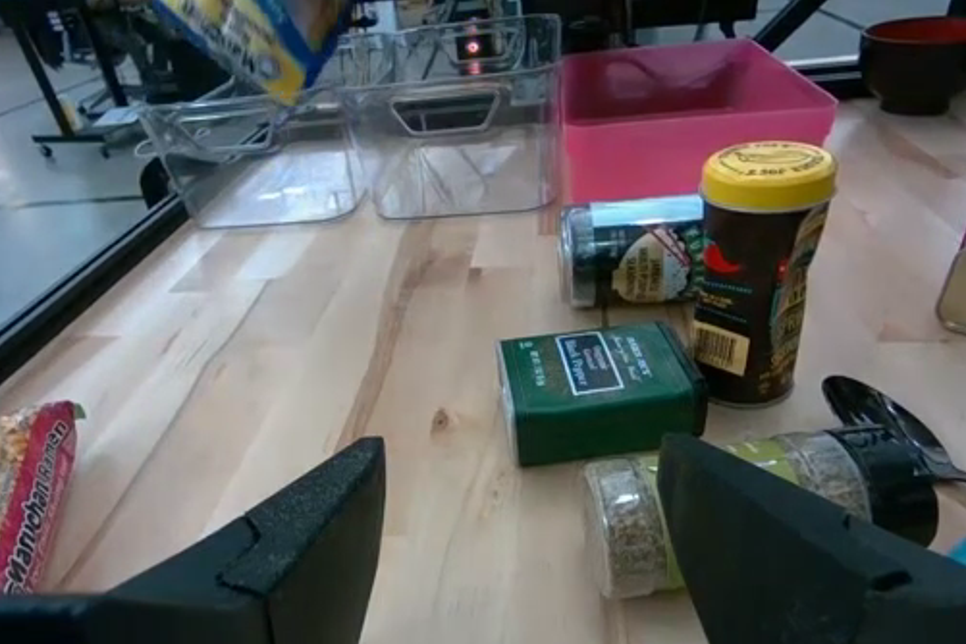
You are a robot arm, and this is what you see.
[INFO] fingertip-to-green box located at (602, 390) distance: 15.5 cm
